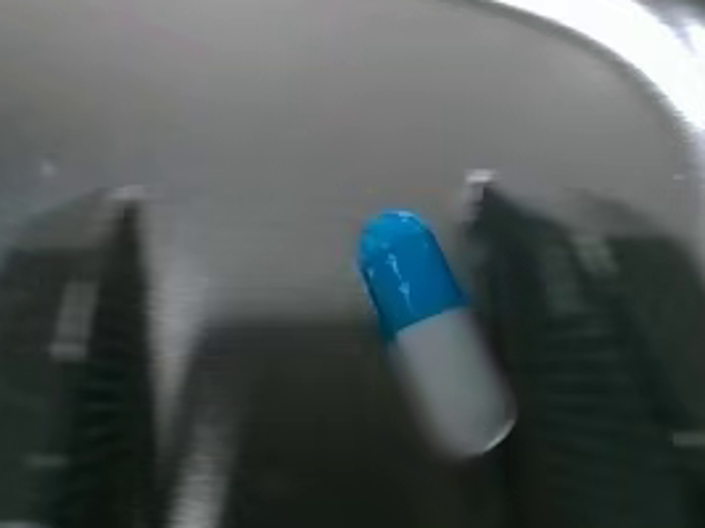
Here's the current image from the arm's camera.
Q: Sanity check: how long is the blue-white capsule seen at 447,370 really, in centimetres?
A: About 2.5 cm.
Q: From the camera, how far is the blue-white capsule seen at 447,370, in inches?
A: About 3.6 in.
